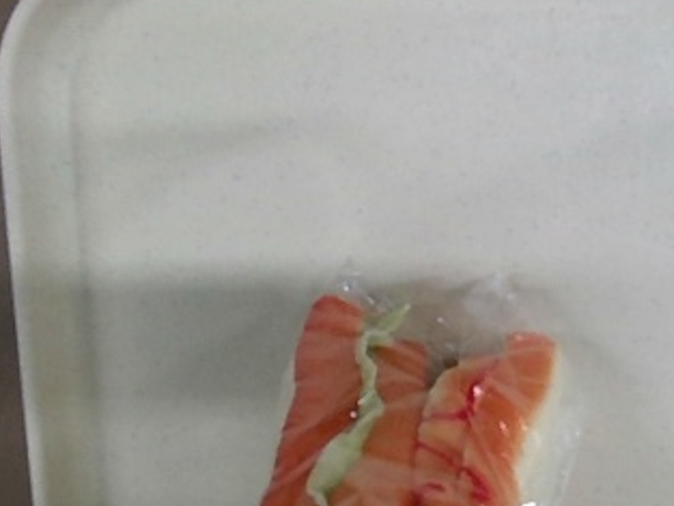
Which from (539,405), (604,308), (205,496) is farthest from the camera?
(205,496)

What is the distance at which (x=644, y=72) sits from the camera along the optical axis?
0.18 meters

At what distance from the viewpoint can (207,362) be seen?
8.02 inches

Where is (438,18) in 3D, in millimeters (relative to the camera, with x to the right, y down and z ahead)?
(23, -51, 190)

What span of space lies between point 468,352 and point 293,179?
0.06m

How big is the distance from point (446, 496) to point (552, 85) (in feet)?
0.34

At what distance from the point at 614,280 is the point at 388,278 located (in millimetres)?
52

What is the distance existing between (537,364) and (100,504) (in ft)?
0.40

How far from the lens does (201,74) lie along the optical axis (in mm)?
200

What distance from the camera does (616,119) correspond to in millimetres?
183

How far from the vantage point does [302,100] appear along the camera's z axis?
7.72 inches

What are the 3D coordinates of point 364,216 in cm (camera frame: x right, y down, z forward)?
(0.7, -0.8, 19.5)

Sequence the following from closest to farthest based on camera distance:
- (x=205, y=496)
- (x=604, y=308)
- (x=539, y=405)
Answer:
(x=539, y=405), (x=604, y=308), (x=205, y=496)

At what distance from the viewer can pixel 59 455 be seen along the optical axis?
208 millimetres

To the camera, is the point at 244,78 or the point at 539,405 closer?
the point at 539,405

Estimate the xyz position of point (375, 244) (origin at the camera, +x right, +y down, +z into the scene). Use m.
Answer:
(0.009, -0.002, 0.195)

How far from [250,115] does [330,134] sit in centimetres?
1.8

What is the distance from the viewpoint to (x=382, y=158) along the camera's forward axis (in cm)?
19.3

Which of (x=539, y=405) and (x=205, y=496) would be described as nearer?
(x=539, y=405)

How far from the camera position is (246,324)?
20.1 cm

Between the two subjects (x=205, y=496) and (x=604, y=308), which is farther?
(x=205, y=496)

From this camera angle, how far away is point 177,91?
0.660 ft

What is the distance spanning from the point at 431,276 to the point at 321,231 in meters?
0.03
